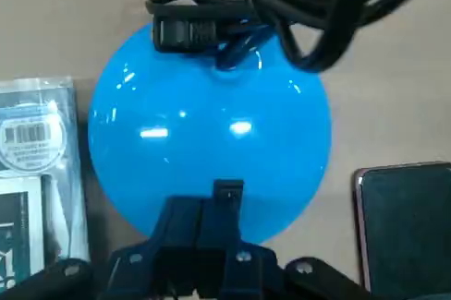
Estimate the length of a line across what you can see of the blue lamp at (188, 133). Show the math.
Real size: about 13.6 cm
Edge pixels: (89, 123), (329, 148)
Apparent size = sqrt((329 - 89)^2 + (148 - 123)^2) = 241 px
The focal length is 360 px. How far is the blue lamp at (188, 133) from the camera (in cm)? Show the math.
Distance from the camera = focal length * real size / apparent size = 360 * 13.6 / 241 = 20.3 cm
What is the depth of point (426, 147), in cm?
23.7
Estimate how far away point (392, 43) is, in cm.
24.0
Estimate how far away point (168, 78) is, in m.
0.194
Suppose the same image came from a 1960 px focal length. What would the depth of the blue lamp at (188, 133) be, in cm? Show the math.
Distance from the camera = focal length * real size / apparent size = 1960 * 13.6 / 241 = 110.6 cm
